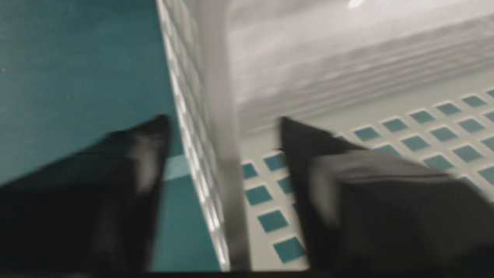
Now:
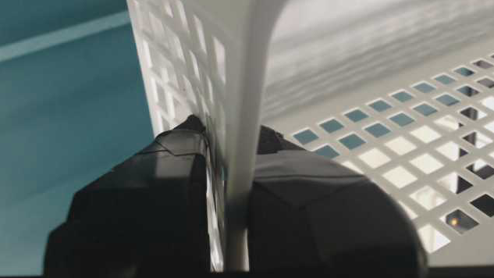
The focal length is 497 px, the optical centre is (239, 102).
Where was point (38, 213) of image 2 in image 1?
out of view
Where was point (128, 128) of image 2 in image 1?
out of view
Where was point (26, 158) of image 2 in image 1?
out of view
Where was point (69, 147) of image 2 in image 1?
out of view
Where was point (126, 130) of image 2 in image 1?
out of view
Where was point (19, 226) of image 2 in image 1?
out of view
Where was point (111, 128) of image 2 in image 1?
out of view
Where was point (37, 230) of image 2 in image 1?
out of view
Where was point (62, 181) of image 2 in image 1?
out of view
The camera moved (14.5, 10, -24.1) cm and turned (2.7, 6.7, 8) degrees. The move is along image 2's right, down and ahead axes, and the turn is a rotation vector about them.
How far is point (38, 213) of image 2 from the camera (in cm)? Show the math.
Match in image 1: out of view, so can't triangulate
Depth ≈ 52.2 cm
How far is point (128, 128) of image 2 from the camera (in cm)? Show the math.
Match in image 1: out of view, so can't triangulate
Depth ≈ 54.0 cm
